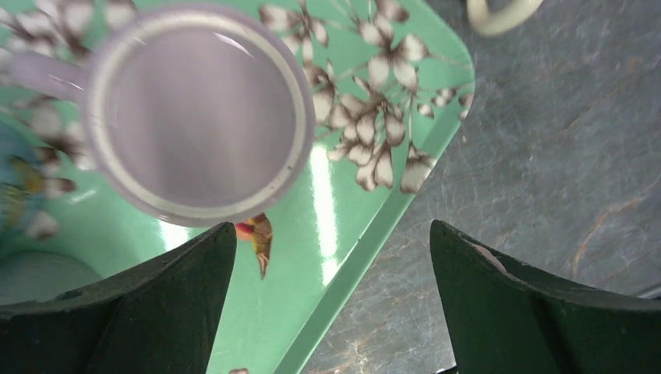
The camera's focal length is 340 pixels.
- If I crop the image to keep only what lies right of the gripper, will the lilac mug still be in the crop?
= no
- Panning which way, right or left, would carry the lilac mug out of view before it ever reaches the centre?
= right
